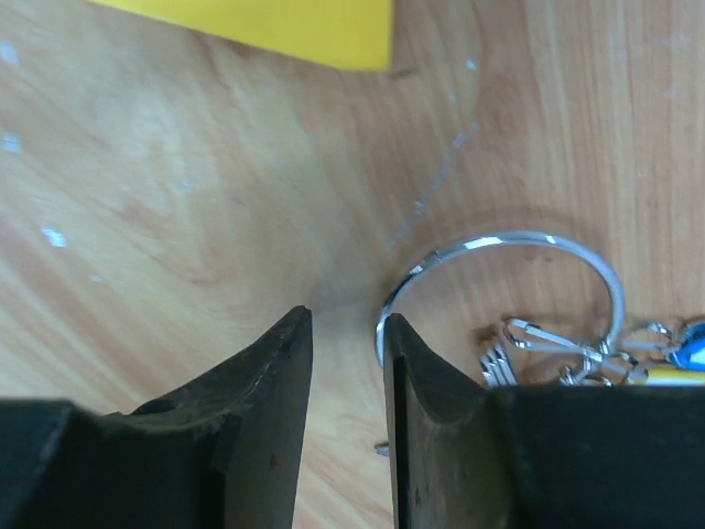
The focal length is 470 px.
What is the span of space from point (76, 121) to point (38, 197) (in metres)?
0.024

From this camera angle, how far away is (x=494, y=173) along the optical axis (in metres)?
0.136

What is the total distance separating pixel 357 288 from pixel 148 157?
71mm

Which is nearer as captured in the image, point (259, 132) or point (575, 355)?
point (259, 132)

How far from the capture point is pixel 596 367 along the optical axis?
0.187 meters

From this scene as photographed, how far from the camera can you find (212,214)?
0.132 m

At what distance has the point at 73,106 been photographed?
0.112 metres

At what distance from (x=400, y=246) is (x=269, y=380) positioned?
66 mm

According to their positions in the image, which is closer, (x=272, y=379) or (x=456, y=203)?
(x=272, y=379)

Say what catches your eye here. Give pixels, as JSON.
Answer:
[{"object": "keyring", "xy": [564, 245]}]

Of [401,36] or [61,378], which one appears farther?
[61,378]

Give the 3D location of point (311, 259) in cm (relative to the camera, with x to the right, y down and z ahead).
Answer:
(-1.2, -0.2, 14.4)

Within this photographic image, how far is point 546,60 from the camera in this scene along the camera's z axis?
12.0 cm

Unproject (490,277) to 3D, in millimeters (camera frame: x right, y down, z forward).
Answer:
(46, 4, 157)

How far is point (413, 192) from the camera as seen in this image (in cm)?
13.6

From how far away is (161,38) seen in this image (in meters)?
0.107

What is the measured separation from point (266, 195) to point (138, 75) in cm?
4.2

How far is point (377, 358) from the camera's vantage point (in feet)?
0.557
